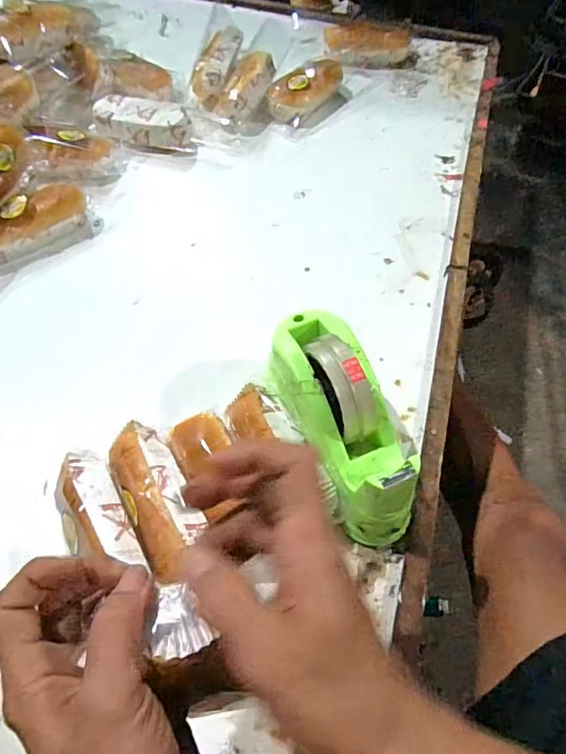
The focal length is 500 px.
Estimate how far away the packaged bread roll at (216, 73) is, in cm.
78.8
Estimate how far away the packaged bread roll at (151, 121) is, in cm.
70.9
